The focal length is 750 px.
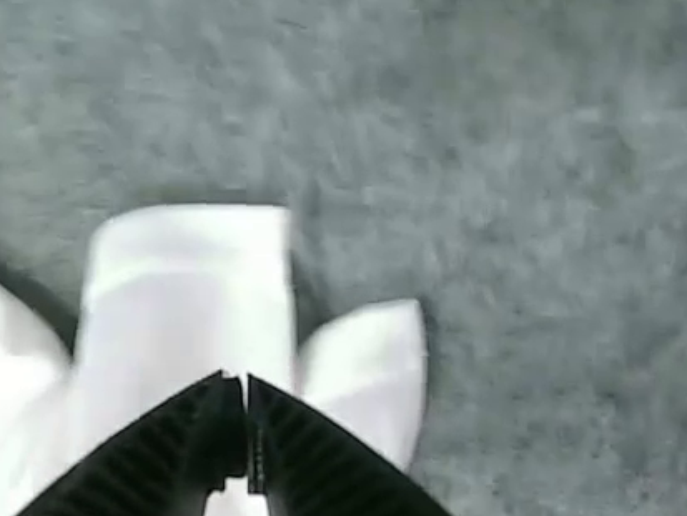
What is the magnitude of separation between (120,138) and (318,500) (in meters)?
0.104

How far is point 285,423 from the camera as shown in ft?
0.394

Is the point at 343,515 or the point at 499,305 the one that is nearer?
the point at 343,515

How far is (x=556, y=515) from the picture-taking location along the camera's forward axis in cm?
22.2

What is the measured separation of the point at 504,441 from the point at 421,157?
0.086 m

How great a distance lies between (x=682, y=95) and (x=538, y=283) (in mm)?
51

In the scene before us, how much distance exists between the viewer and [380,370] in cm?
18.7

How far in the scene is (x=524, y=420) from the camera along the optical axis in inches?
8.09

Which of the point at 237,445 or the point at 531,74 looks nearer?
the point at 237,445

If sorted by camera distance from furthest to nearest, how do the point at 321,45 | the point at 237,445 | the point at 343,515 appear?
1. the point at 321,45
2. the point at 237,445
3. the point at 343,515

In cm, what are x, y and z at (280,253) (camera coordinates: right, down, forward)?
(-1.5, -0.1, 18.1)

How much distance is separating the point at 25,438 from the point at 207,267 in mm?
66

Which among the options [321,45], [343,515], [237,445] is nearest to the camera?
[343,515]

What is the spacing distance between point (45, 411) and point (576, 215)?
5.42 inches

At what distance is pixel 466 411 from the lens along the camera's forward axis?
20.5 cm

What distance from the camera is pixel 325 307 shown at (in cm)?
19.0

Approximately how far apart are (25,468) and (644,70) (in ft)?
0.565

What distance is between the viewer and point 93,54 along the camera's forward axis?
0.165 m

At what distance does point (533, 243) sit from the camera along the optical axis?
0.181 metres

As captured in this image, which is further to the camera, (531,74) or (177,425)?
(531,74)

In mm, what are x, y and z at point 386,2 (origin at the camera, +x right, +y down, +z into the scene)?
(9, -52, 158)

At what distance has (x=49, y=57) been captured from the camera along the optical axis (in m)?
0.165

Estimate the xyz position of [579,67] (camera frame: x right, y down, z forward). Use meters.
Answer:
(0.049, -0.040, 0.164)
